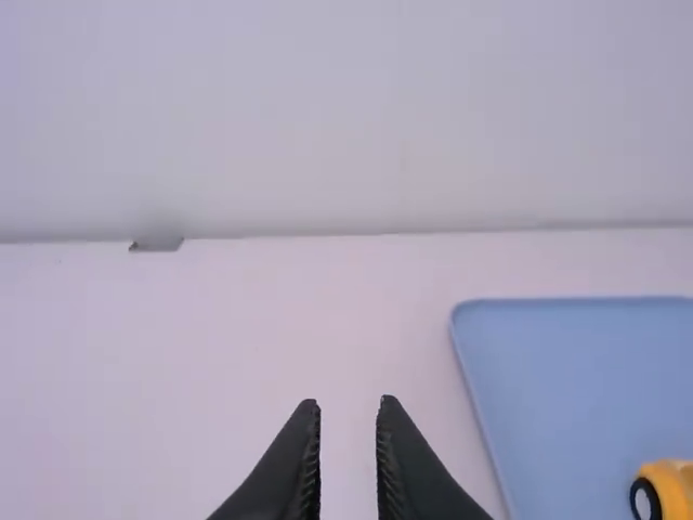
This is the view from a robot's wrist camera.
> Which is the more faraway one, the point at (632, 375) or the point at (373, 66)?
The point at (373, 66).
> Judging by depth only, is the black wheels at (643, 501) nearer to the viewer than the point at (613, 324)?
Yes.
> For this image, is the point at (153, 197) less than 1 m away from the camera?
Yes.
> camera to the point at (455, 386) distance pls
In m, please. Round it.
Roughly 0.34 m.
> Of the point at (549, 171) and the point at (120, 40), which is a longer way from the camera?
The point at (549, 171).
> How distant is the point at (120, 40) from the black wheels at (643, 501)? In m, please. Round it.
Roughly 0.63 m.
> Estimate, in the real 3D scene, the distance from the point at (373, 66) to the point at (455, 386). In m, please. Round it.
Roughly 0.37 m.
